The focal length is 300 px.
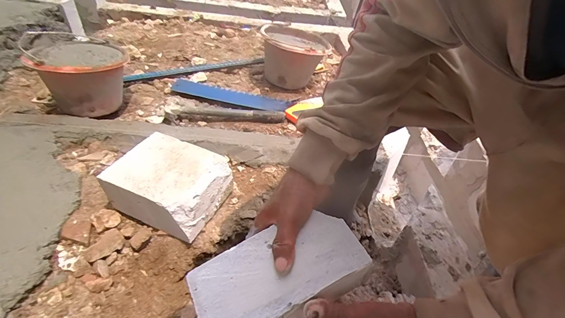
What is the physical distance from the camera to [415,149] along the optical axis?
4.000 ft

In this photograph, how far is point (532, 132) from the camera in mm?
435

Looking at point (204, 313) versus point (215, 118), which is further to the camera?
point (215, 118)

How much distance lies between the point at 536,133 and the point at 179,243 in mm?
639

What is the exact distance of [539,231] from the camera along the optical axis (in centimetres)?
49.7

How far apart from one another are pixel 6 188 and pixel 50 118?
25.6 centimetres

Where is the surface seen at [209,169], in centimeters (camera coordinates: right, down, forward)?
(-15.1, 2.1, 61.1)

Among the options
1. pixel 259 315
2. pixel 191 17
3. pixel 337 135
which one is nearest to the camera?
pixel 259 315

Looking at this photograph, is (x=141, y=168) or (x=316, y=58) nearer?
(x=141, y=168)

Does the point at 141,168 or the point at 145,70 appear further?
the point at 145,70

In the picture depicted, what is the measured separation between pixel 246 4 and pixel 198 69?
1.074 m

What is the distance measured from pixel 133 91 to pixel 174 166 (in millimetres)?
545

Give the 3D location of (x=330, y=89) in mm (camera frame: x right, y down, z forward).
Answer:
(62, -89, 381)

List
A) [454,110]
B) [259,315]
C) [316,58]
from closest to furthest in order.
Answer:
[259,315] → [454,110] → [316,58]

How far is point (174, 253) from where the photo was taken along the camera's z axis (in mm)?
601

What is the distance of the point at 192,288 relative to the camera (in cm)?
34.5

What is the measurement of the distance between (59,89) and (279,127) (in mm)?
663

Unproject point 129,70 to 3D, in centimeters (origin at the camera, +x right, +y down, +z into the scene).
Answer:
(-56.5, -32.9, 109.7)

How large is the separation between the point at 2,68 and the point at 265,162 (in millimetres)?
1287

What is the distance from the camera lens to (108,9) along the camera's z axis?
1.596 m

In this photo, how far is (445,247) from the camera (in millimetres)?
616

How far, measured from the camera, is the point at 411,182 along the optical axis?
1.285 meters

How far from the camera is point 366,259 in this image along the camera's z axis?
0.331 meters
